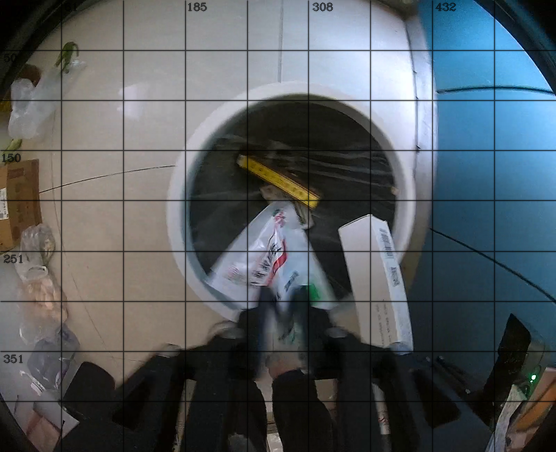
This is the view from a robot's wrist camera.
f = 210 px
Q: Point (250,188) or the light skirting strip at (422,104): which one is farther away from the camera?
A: light skirting strip at (422,104)
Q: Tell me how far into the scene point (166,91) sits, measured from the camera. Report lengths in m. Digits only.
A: 0.304
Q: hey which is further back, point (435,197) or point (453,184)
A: point (435,197)
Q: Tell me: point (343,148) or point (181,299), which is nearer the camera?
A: point (343,148)
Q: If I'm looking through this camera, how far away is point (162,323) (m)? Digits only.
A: 0.472
